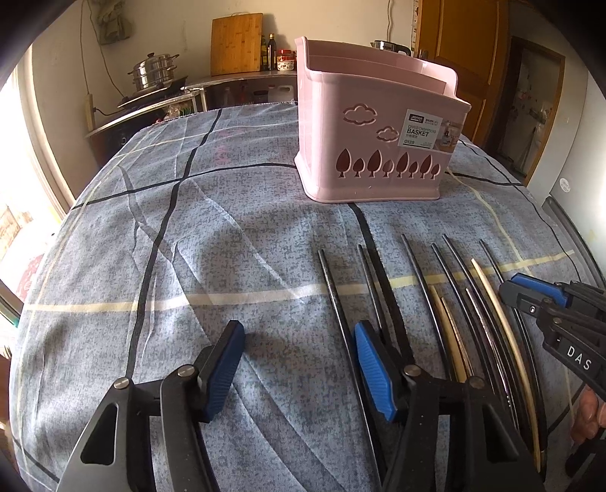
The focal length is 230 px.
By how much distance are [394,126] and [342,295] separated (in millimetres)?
134

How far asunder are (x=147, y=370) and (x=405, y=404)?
0.129m

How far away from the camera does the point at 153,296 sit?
0.132 m

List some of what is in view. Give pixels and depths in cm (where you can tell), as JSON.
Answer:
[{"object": "steel pot", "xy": [153, 72]}, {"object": "pink divided chopstick basket", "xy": [341, 125], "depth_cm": 14.4}, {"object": "cutting board", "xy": [237, 43]}, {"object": "blue-grey checked cloth", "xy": [227, 235], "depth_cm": 16.3}]

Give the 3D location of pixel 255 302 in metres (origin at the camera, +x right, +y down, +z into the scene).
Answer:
(-0.026, 0.021, 0.132)

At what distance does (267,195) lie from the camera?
198mm

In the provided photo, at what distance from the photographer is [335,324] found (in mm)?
124

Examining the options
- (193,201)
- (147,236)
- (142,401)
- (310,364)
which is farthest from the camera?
(193,201)

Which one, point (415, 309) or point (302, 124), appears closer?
point (415, 309)

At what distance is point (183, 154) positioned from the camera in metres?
0.256

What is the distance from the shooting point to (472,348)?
113 mm

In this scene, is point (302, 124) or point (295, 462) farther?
point (302, 124)

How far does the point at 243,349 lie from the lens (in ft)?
0.374

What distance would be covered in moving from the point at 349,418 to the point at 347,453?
1.9 cm

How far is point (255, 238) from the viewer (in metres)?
0.162

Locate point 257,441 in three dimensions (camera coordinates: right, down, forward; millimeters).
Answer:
(-20, 84, 86)

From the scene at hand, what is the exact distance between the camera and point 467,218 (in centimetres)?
18.7

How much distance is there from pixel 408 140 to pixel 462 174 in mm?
164
